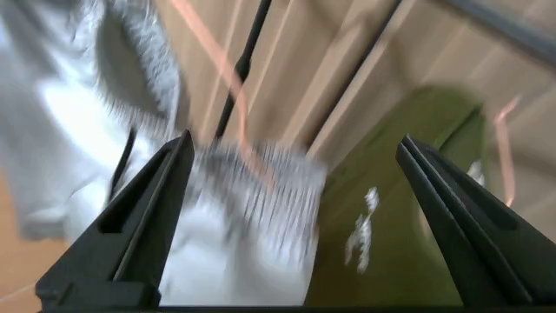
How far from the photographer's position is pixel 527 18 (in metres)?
0.374

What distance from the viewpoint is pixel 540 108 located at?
1.372 feet

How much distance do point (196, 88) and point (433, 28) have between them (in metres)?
0.777

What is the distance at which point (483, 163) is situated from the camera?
31.9 centimetres

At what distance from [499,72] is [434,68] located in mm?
100

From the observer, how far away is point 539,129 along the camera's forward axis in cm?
43.2

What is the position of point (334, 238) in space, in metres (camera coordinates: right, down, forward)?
(0.099, 0.136, 0.475)

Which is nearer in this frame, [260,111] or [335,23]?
[335,23]

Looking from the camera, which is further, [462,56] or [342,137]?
[342,137]

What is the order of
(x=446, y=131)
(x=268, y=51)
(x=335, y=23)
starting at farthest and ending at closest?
(x=268, y=51), (x=335, y=23), (x=446, y=131)

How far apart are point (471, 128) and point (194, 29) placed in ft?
2.620

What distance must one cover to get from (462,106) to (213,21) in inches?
28.16

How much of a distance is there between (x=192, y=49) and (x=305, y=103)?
1.517 feet

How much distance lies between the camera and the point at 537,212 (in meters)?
0.491

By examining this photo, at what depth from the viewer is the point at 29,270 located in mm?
869

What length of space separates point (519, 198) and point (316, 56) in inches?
18.58

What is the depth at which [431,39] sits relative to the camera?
48.4 cm

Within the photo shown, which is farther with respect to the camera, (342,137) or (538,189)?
(342,137)

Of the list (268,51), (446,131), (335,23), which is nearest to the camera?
(446,131)

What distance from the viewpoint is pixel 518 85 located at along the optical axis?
42.5 centimetres

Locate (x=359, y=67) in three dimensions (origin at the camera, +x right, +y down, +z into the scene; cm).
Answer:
(17.8, -19.3, 60.4)

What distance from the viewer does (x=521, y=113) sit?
17.14 inches

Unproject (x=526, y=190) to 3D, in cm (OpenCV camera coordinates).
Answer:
(43.6, 5.8, 48.8)
